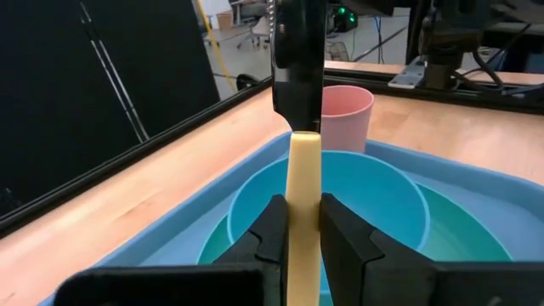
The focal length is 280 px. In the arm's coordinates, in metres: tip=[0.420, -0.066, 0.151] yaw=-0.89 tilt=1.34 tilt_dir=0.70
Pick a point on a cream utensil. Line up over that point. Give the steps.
Cream utensil: pixel (303, 213)
Spot straight below the gripper: (299, 203)
Offset right in the picture ≈ 0.001 m
Offset up in the picture ≈ -0.010 m
Picture right, in the arm's axes = (cos(yaw), sin(yaw)) = (cos(-0.89), sin(-0.89)) = (0.629, -0.777)
Picture up, in the arm's axes = (-sin(yaw), cos(yaw)) = (0.777, 0.629)
Move = offset right · picture right + offset up · picture up = 0.001 · (0.629, -0.777) + (-0.010) · (0.777, 0.629) = (-0.007, -0.007) m
Goal = tip + move = (0.420, -0.066) + (-0.007, -0.007) = (0.413, -0.073) m
Length of the move = √((-0.007)² + (-0.007)²) = 0.010 m
Lined up before the move (within 0.02 m)? 0.010 < 0.02, so yes
